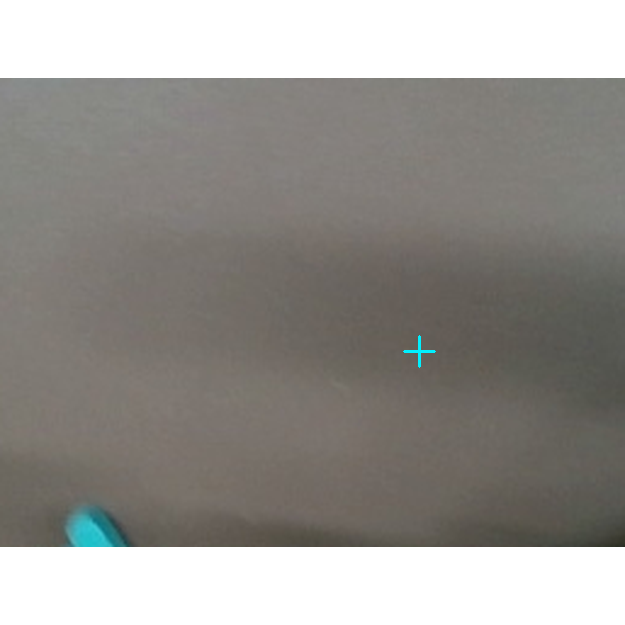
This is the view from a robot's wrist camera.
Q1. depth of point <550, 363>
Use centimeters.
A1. 22.7 centimetres.

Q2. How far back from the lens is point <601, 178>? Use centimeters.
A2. 21.8 centimetres.

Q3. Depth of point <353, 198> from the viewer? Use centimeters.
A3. 21.9 centimetres.

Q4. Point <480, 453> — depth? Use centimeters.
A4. 23.1 centimetres.

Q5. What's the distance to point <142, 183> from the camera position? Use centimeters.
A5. 21.9 centimetres.

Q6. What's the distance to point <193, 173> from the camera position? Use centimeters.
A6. 21.8 centimetres.

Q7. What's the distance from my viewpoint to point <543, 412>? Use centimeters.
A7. 22.9 centimetres.

